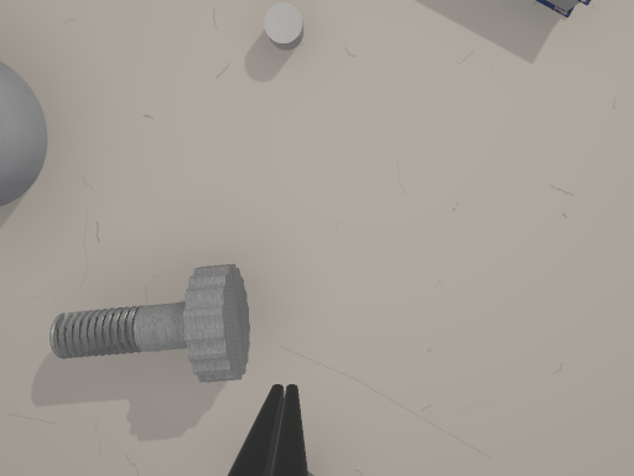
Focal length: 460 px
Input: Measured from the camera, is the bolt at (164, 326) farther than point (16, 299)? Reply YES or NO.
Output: NO
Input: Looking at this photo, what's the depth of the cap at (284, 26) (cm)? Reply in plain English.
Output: About 18 centimeters from the camera.
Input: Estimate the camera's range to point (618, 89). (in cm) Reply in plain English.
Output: Maybe 20 centimeters.
